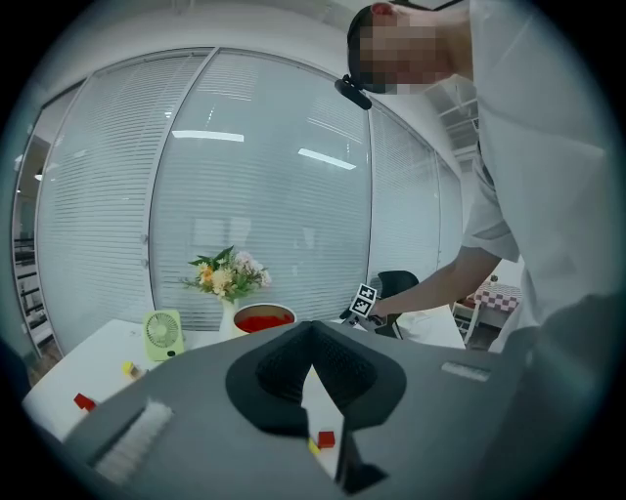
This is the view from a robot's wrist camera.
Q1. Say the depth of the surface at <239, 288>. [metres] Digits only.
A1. 0.399

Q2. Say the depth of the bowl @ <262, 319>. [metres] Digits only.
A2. 0.445

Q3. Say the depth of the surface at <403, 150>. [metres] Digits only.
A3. 1.000

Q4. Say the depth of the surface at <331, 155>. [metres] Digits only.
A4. 0.720

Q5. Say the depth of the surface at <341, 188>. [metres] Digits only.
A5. 0.761

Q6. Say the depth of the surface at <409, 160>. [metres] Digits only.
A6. 1.038

